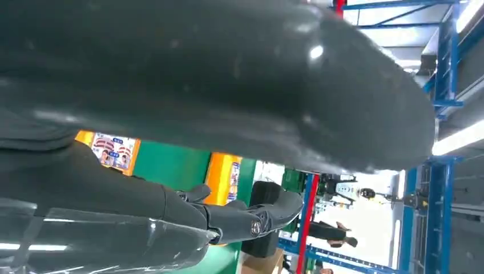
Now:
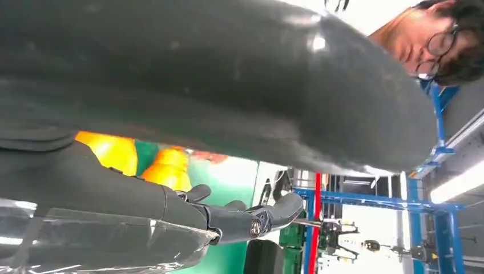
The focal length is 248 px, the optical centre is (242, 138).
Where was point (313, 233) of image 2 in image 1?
[313, 180]
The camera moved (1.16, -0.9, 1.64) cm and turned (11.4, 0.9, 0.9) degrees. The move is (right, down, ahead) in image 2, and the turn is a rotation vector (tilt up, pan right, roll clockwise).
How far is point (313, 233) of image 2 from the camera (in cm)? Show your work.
In image 1: (313, 180)
Lens distortion: small
Corrected for the turn = (313, 180) rotated by (-11.4, -0.9, -0.9) degrees = (314, 232)
Disparity in x = 314 - 313 = 1 px, too small to triangulate
Depth ~ 251.0 cm
